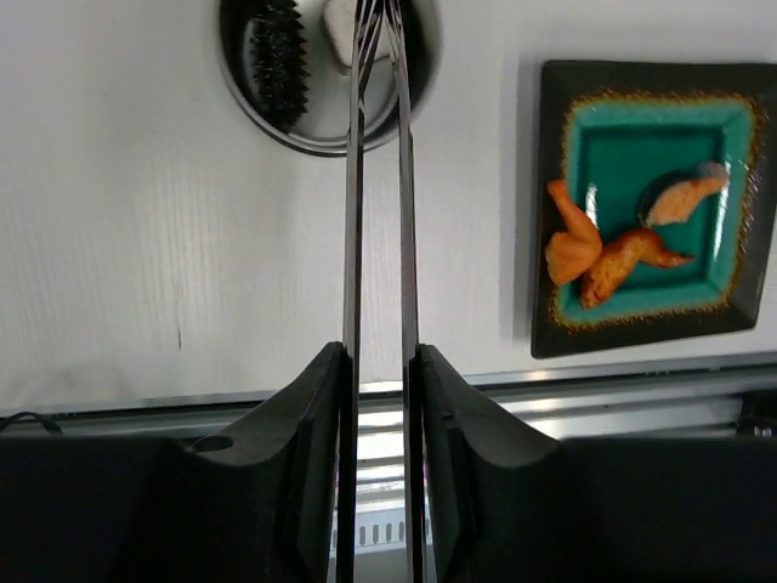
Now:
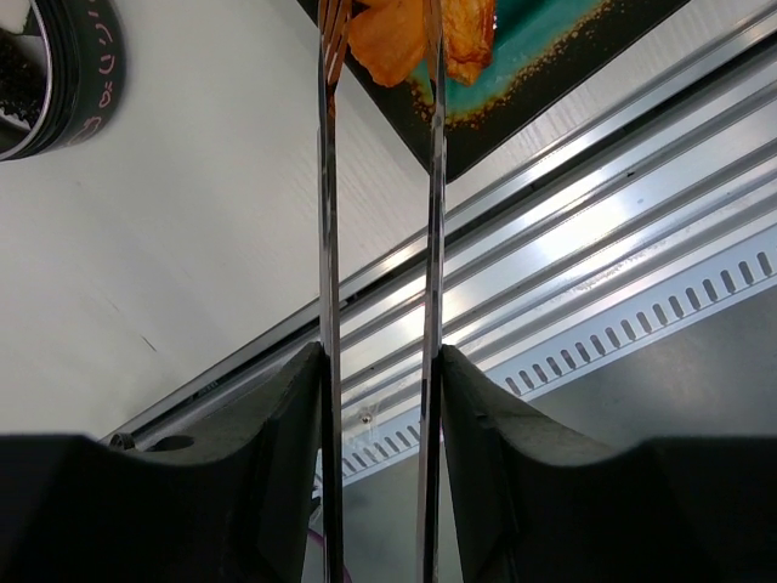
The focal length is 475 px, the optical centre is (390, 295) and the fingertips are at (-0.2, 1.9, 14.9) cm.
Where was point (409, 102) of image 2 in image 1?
[548, 296]
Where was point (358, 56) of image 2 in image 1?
[557, 257]
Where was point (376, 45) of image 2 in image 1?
[571, 259]
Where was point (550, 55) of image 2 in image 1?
[626, 320]
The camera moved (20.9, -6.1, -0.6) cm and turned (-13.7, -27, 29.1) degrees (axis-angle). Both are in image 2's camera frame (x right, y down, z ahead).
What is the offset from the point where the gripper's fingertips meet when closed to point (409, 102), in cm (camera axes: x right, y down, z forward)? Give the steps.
Match in image 1: (548, 296)
Lens distortion: small
Corrected for the turn = (548, 296) rotated by (13.7, 27, -29.1) degrees = (815, -20)
Disparity in x = 815 − 409 = 406 px
Pixels from centre = 815 − 390 = 425 px
Depth = (focal length × move right − pixels from centre × move ahead) / disparity = (475 × 20.9 − 425 × (-0.6)) / 406 = (9927.5 − (-255)) / 406 = 10182.5 / 406 = 25.1 cm
Right of the camera = (x − centre x) × depth / focal length = (409 − 390) × 25.1 / 475 = 1.0 cm
Down from the camera = (y − centre y) × depth / focal length = (102 − 295) × 25.1 / 475 = -10.2 cm
Offset = (right, down, depth) − fingertips = (1.0, -10.2, 25.1) − (-0.2, 1.9, 14.9) = (1.2, -12.1, 10.2) cm
Between the fingers? no
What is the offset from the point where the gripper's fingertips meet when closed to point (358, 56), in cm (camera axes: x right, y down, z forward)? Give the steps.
Match in image 1: (557, 257)
Lens distortion: small
Corrected for the turn = (557, 257) rotated by (13.7, 27, -29.1) degrees = (806, -82)
Disparity in x = 806 − 358 = 448 px
Pixels from centre = 806 − 390 = 416 px
Depth = (focal length × move right − pixels from centre × move ahead) / disparity = (475 × 20.9 − 416 × (-0.6)) / 448 = (9927.5 − (-249.6)) / 448 = 10177.1 / 448 = 22.7 cm
Right of the camera = (x − centre x) × depth / focal length = (358 − 390) × 22.7 / 475 = -1.5 cm
Down from the camera = (y − centre y) × depth / focal length = (56 − 295) × 22.7 / 475 = -11.4 cm
Offset = (right, down, depth) − fingertips = (-1.5, -11.4, 22.7) − (-0.2, 1.9, 14.9) = (-1.3, -13.3, 7.8) cm
Between the fingers? no
